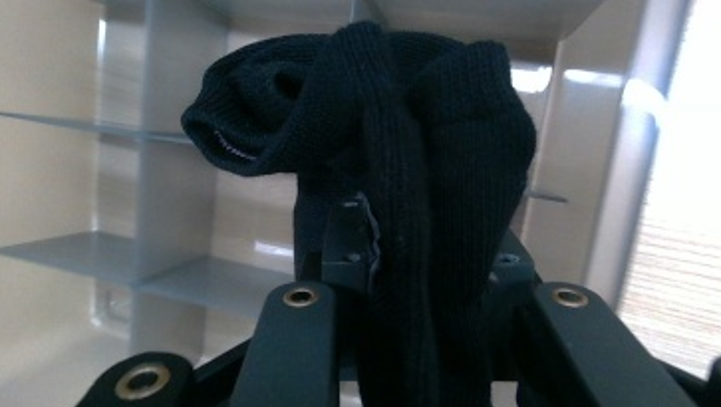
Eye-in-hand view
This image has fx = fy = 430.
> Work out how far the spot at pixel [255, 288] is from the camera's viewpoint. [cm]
approx. 19.3 cm
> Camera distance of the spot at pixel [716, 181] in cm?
approx. 15.6 cm
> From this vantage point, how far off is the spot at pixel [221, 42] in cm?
approx. 19.9 cm
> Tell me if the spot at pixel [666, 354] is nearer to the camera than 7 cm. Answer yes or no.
no
